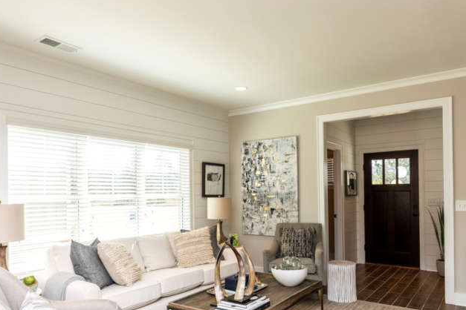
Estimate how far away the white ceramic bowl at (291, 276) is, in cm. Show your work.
Edges: (271, 274), (307, 274)
Actual span ≈ 33.2 cm
Span in the image = 307 - 271 = 36 px
Focal length ≈ 370 px
Distance from the camera = focal length · actual span / span in the image = 370 · 33.2 / 36 = 341.2 cm
